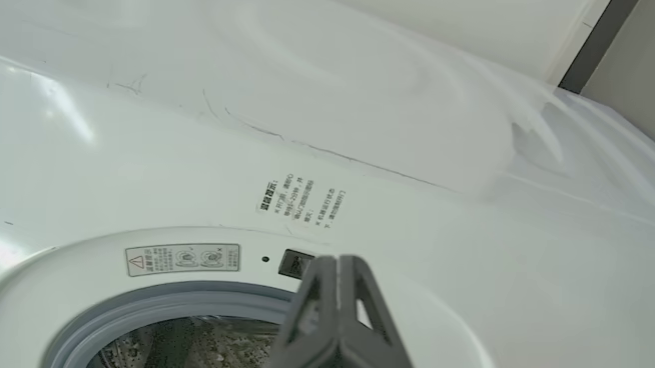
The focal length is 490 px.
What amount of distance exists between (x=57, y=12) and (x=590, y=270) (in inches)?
15.62

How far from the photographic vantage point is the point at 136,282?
14.45 inches

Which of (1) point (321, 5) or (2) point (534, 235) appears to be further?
(1) point (321, 5)

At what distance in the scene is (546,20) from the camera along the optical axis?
85.9 cm

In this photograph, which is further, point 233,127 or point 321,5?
point 321,5

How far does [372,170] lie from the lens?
0.301m

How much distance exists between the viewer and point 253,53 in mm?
397

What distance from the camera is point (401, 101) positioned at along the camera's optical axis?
0.433 m

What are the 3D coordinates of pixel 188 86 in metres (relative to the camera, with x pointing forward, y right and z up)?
(0.307, -0.083, 0.058)

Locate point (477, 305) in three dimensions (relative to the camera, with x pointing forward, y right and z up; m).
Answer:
(0.354, 0.109, -0.089)

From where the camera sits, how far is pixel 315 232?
0.321 metres

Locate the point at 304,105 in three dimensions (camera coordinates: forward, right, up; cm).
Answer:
(34.5, -1.5, 5.3)

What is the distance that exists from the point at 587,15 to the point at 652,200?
20.06 inches

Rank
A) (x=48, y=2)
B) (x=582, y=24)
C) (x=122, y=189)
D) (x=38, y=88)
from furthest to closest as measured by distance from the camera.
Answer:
1. (x=582, y=24)
2. (x=48, y=2)
3. (x=122, y=189)
4. (x=38, y=88)

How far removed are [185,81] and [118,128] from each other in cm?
5.1

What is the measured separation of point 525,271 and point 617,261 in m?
0.064

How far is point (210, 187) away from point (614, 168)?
0.410 metres

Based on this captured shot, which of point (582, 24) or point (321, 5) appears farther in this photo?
point (582, 24)

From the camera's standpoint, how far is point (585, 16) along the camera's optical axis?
0.849 meters

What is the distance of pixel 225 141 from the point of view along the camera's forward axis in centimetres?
28.9

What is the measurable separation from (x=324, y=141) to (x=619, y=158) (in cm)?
40.4

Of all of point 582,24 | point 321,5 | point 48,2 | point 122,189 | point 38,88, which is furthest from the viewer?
point 582,24

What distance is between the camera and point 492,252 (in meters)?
0.331
